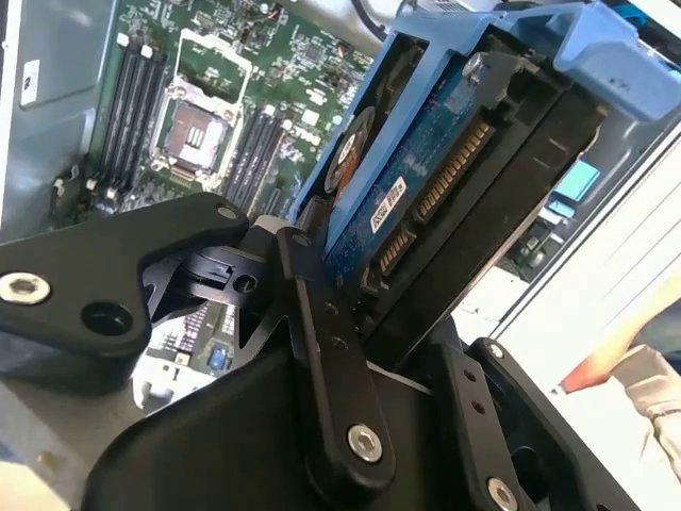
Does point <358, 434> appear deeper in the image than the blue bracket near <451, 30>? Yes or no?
no
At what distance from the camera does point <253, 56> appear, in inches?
15.3 inches
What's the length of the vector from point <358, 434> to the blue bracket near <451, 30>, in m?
0.100 meters
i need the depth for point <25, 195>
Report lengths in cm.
34.4 centimeters
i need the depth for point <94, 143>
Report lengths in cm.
42.7 centimeters
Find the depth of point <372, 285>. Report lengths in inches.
4.1 inches
